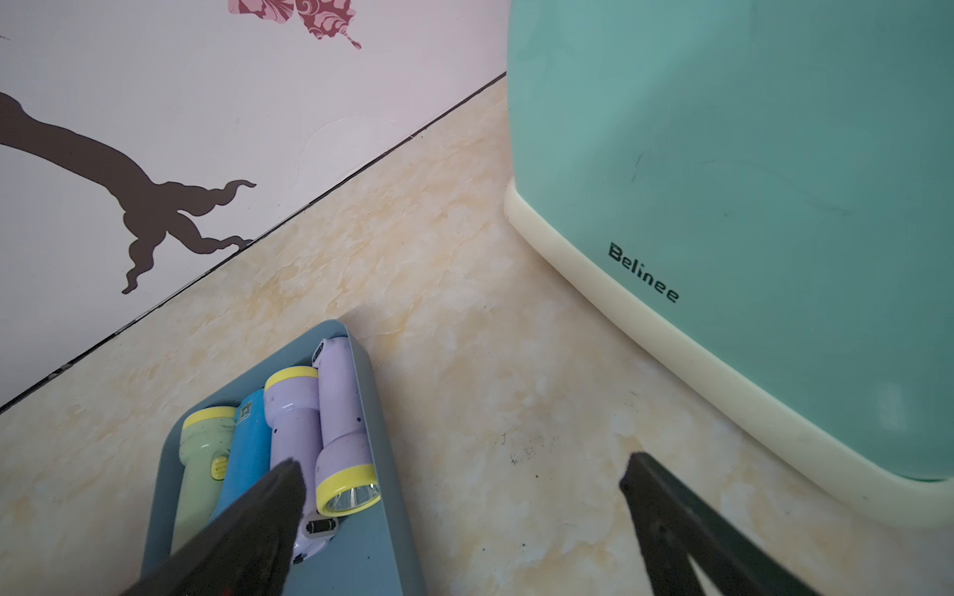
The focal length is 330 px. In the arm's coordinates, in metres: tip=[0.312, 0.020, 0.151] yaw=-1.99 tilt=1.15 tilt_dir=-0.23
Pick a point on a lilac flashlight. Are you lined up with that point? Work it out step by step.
Lilac flashlight: pixel (346, 479)
Where the gripper would land if lowered straight down: (556, 523)
Error right in the picture: about -0.120 m
Error up in the picture: about 0.021 m
Picture right, in the arm's axes = (cos(yaw), sin(yaw)) = (cos(-1.99), sin(-1.99)) = (-0.407, -0.913)
Picture up, in the arm's axes = (-sin(yaw), cos(yaw)) = (0.913, -0.407)
Move = error right * picture right + error up * picture up = -0.120 * (-0.407, -0.913) + 0.021 * (0.913, -0.407) = (0.068, 0.101) m
New position = tip + move = (0.312, 0.020) + (0.068, 0.101) = (0.380, 0.121) m
Length of the move = sqrt(0.068^2 + 0.101^2) = 0.122 m
Lined up (within 0.02 m)? 0.122 >= 0.02, so no
